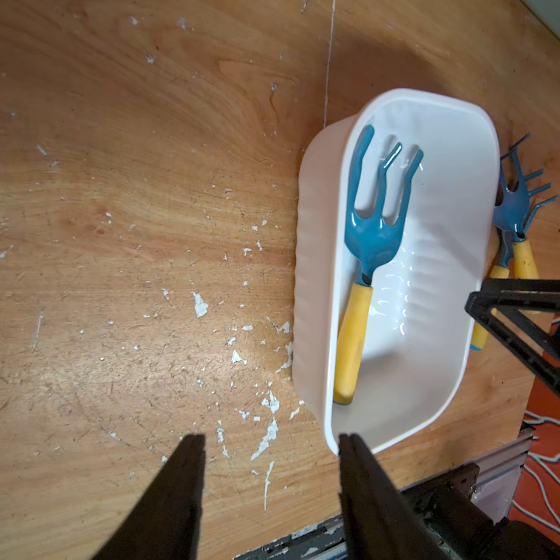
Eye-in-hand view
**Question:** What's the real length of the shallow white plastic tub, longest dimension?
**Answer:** 25 cm

